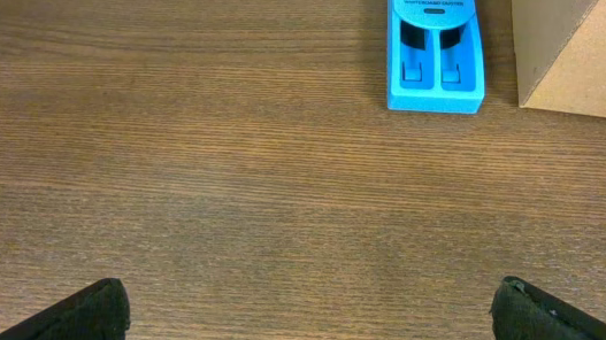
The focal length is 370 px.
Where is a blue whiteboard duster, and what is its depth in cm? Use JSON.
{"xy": [435, 44], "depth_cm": 22.2}
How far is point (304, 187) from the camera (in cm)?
20.8
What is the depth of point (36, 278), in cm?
19.1
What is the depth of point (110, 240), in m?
0.199
